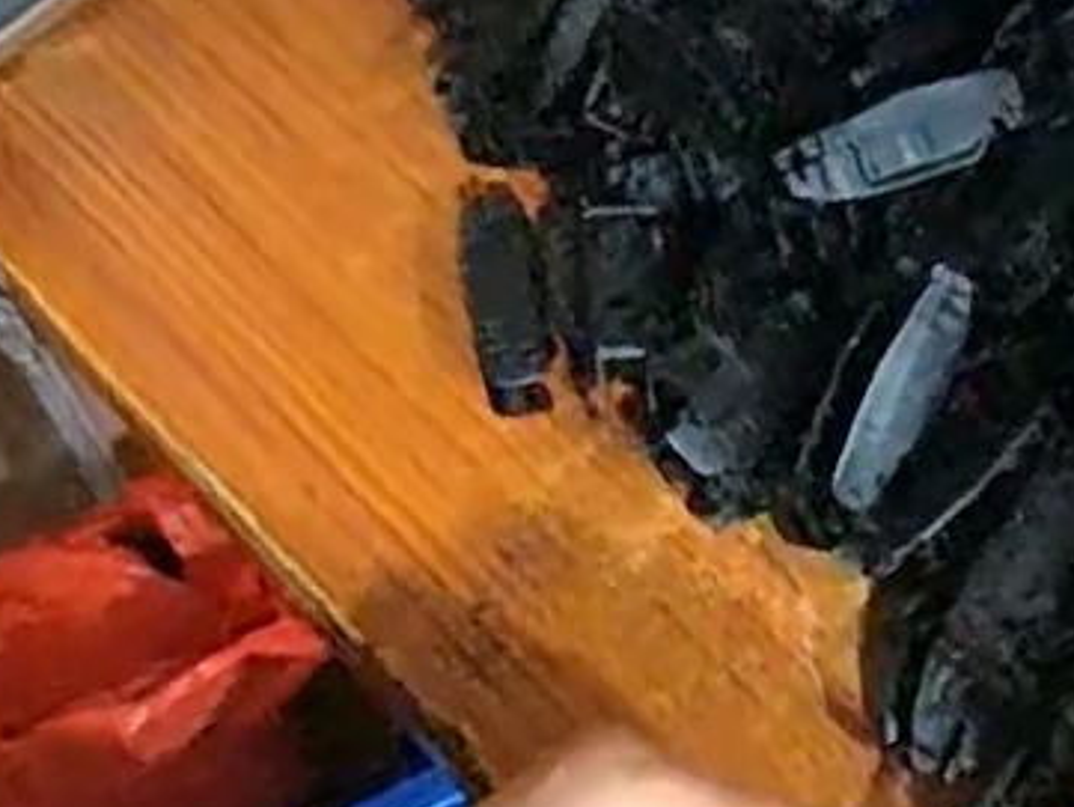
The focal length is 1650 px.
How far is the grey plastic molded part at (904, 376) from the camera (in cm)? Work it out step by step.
Opposite edges: (971, 282), (838, 504)
Actual size ~ 4.9 cm
Size in the image = sqrt((971 - 838)**2 + (504 - 282)**2) = 259 px
Depth = focal length * actual size / size in the image = 1650 * 4.9 / 259 = 31.2 cm
